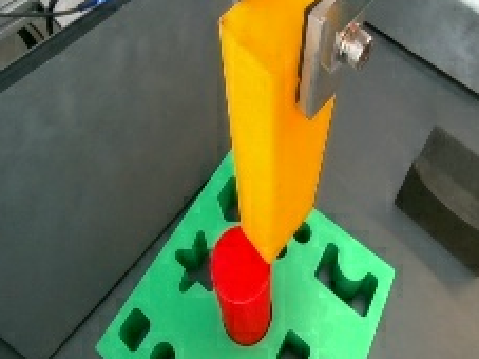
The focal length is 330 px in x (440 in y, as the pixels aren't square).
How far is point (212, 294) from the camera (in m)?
0.356
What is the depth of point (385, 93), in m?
0.560
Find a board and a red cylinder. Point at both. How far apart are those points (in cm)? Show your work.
Board: pixel (336, 334), depth ~ 33.6 cm
Red cylinder: pixel (243, 284), depth ~ 26.0 cm
Difference across the image ~ 11.2 cm
Depth difference = 33.6 - 26.0 = 7.6 cm
Total distance = sqrt(difference across the image**2 + depth difference**2) = sqrt(11.2**2 + 7.6**2) = 13.5 cm
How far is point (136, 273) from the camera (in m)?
0.419
